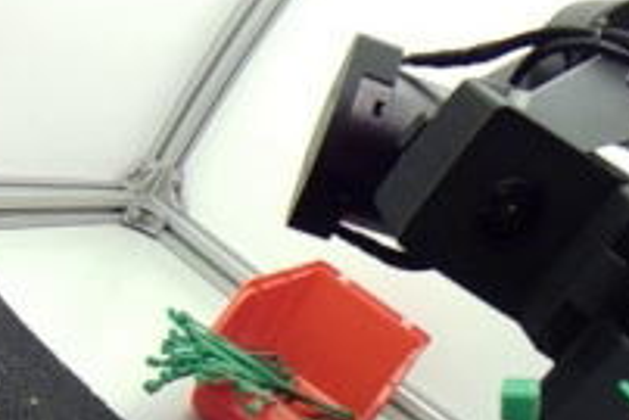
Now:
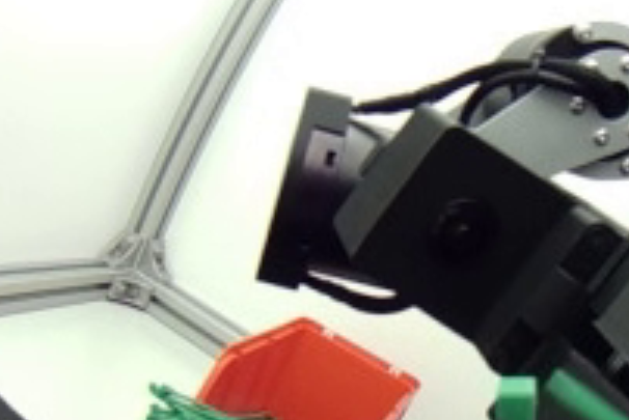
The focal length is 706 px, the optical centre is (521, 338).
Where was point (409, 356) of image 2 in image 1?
[423, 311]
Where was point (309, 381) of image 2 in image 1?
[319, 324]
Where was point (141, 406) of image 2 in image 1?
[159, 330]
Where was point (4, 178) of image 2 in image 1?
[34, 90]
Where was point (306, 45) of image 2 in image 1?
out of view
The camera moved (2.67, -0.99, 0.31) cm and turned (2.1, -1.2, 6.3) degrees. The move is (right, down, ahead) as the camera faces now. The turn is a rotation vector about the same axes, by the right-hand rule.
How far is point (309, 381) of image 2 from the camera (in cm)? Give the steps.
Same point in image 1: (319, 324)
Lens distortion: too large to triangulate
Estimated depth ≈ 69.6 cm
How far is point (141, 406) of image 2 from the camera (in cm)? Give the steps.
Same point in image 1: (159, 330)
Lens distortion: too large to triangulate
Estimated depth ≈ 60.4 cm
